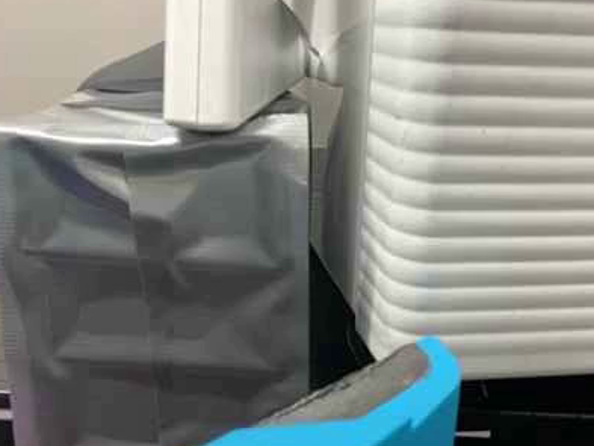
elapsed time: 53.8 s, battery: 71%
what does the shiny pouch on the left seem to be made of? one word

foil

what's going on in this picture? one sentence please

a crinkled silver pouch sits beside a ribbed white object, with a smooth white piece above the pouch and a blue and grey gripper tip poking in at the bottom.

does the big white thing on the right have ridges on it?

yes, it has horizontal ridges all along its side.

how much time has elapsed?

53.8 seconds have elapsed.

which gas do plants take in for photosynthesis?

carbon dioxide

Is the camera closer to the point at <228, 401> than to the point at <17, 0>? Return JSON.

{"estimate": true}

